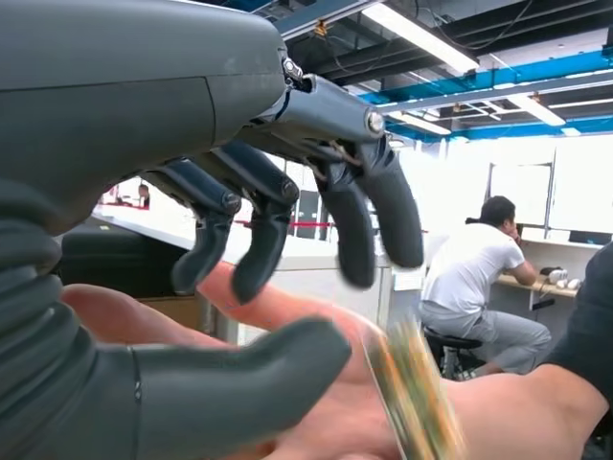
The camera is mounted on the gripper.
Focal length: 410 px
depth of the spot at [329, 265] (centimeters) ... 45.3
3D dist the spot at [320, 267] to the spot at [329, 267] (centimeters) ... 1.1
straight-line distance the spot at [189, 314] to the spot at [320, 277] (centimeters) ... 45.4
more remote of the spot at [329, 267] and the spot at [189, 314] ... spot at [189, 314]
